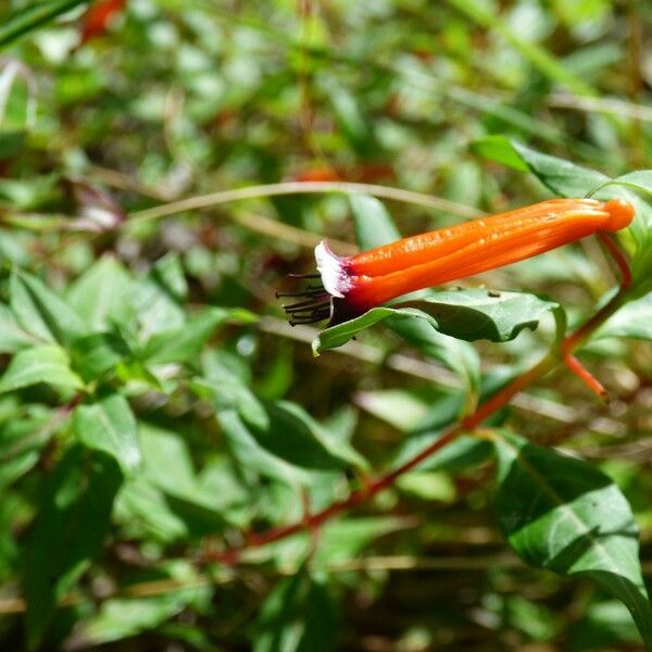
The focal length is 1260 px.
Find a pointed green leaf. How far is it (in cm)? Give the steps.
Location: (452, 317)
Edges: (320, 333), (556, 306)
Apparent size = sqrt((556 - 320)**2 + (333 - 306)**2) = 238 px
Physical size ~ 1.8 cm
Distance = focal length * physical size / apparent size = 1260 * 1.8 / 238 = 9.5 cm
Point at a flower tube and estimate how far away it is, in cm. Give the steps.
Location: (448, 254)
Edges: (285, 306), (630, 205)
Apparent size = sqrt((630 - 285)**2 + (306 - 205)**2) = 359 px
Physical size ~ 2.8 cm
Distance = focal length * physical size / apparent size = 1260 * 2.8 / 359 = 9.8 cm
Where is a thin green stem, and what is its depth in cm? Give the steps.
Location: (299, 188)
Edges: (123, 224), (478, 211)
Apparent size = sqrt((478 - 123)**2 + (224 - 211)**2) = 355 px
Physical size ~ 4.2 cm
Distance = focal length * physical size / apparent size = 1260 * 4.2 / 355 = 14.9 cm
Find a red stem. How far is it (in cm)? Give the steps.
Location: (450, 431)
Edges: (205, 562), (629, 285)
Apparent size = sqrt((629 - 205)**2 + (562 - 285)**2) = 506 px
Physical size ~ 4.7 cm
Distance = focal length * physical size / apparent size = 1260 * 4.7 / 506 = 11.7 cm
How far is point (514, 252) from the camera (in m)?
0.097
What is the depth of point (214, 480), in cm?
15.2
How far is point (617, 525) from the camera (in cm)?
10.6
